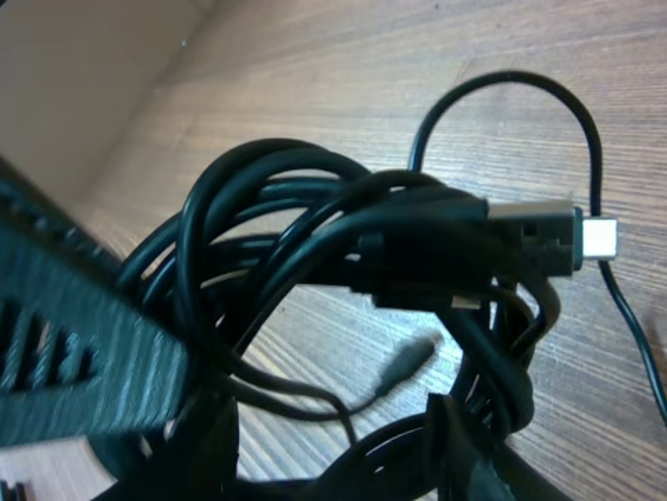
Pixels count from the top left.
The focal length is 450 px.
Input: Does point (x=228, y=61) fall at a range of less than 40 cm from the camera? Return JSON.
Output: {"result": false}
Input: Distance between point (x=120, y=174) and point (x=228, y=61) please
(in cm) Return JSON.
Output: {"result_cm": 22.2}
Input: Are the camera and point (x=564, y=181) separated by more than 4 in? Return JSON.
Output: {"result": true}
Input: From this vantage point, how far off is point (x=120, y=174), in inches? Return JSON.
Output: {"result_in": 25.2}
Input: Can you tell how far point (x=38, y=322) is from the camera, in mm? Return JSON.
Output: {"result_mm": 73}
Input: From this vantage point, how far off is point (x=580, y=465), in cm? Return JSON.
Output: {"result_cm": 15.8}
